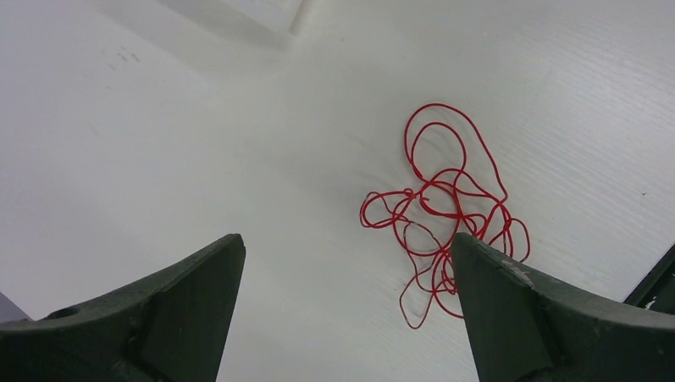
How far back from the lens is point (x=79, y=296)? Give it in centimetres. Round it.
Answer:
41 centimetres.
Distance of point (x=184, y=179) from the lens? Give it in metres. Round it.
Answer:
0.34 metres from the camera.
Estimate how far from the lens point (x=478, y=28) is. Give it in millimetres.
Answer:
It's 250 millimetres away.
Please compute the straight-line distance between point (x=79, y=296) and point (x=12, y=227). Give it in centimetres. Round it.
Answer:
Roughly 12 centimetres.
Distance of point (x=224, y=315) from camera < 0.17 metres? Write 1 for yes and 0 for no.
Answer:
1
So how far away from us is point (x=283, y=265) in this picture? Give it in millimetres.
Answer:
Looks like 321 millimetres.
